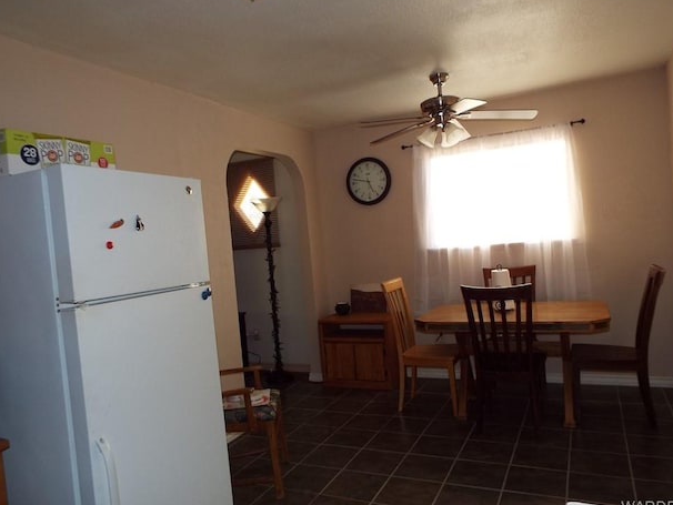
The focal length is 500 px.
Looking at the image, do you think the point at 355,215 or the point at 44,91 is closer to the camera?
the point at 44,91

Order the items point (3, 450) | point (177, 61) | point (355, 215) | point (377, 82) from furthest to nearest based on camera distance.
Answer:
point (355, 215)
point (377, 82)
point (177, 61)
point (3, 450)

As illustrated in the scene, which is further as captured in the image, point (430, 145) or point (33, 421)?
point (430, 145)

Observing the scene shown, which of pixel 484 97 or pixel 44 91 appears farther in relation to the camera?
pixel 484 97

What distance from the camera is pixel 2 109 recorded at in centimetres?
223

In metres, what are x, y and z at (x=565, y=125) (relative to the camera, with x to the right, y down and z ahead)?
(1.82, -1.01, 3.95)

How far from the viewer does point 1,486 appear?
1656 millimetres

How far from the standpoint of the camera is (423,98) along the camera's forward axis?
154 inches

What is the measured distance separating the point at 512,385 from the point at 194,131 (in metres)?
3.18

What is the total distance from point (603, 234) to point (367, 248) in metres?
2.02

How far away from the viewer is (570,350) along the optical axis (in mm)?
3266

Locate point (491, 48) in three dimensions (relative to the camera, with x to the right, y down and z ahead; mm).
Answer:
(906, -1195, 2912)

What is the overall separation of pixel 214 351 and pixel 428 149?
2895 millimetres

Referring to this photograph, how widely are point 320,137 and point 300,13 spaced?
2.61m

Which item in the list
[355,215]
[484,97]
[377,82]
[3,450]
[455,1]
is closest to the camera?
[3,450]

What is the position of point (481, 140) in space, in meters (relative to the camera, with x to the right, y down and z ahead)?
(1.23, -0.95, 4.21)

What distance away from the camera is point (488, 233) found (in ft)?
13.9

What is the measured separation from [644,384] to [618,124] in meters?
1.98

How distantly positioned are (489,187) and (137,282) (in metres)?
3.17

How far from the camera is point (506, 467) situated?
2741mm

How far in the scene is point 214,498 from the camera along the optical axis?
2.14 metres

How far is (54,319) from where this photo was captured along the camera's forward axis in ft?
5.37

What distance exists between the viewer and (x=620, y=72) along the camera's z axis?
146 inches
